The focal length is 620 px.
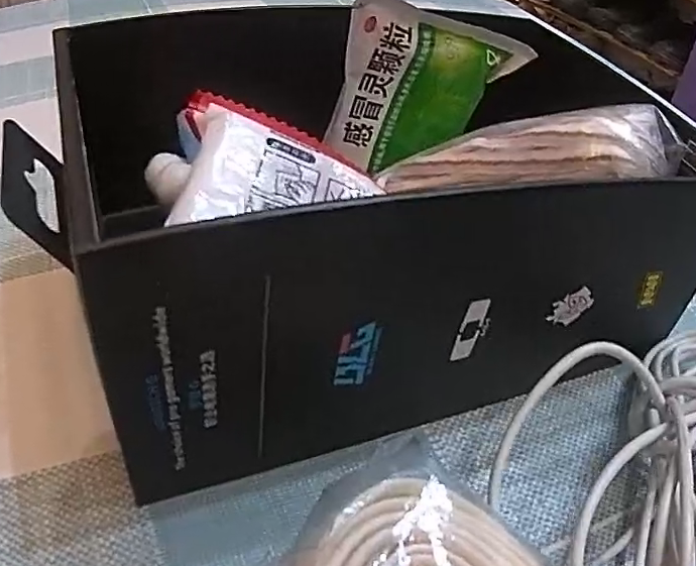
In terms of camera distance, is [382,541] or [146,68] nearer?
[382,541]

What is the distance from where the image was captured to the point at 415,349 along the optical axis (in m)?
0.135

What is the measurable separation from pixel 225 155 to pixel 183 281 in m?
0.049

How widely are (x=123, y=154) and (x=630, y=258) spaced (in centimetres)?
15.8

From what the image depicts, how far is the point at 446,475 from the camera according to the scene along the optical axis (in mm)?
149

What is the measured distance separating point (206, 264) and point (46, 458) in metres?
0.080

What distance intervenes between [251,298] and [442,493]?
0.054 metres

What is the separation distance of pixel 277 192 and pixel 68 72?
0.214ft

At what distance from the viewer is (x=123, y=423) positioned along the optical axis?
110mm

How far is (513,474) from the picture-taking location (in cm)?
15.2

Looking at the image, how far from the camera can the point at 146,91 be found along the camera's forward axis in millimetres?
185

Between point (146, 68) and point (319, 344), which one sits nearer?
point (319, 344)

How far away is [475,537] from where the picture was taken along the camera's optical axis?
0.372 ft

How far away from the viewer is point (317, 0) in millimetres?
462

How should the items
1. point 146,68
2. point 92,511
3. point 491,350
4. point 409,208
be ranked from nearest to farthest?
point 409,208, point 92,511, point 491,350, point 146,68

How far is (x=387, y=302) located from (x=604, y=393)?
9.8 centimetres

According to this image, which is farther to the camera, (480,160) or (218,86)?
(218,86)

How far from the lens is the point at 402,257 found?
0.114 m

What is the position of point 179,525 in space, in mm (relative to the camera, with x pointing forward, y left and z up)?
(129, 39, -54)

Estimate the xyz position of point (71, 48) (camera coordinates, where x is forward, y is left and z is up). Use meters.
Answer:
(0.165, 0.081, 0.074)

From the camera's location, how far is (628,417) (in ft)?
0.567

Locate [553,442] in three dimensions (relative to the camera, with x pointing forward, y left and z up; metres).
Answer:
(0.162, -0.058, -0.043)

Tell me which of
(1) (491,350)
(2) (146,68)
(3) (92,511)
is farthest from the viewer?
(2) (146,68)
